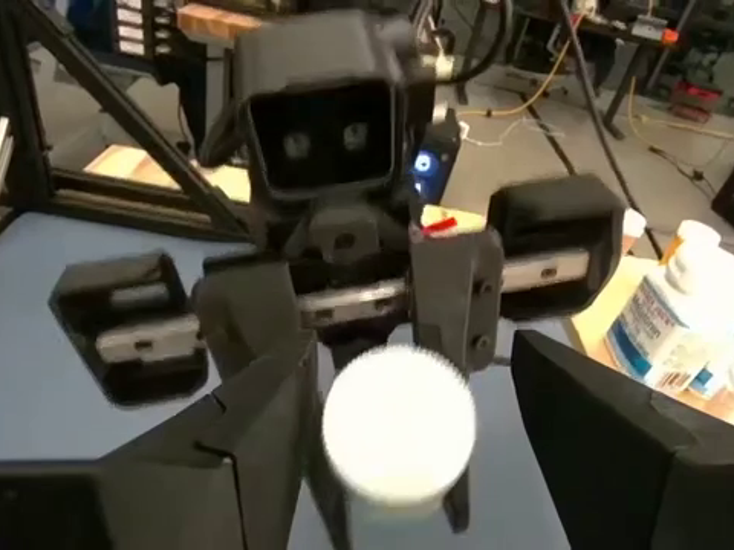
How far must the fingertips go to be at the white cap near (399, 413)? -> Approximately 2.7cm.
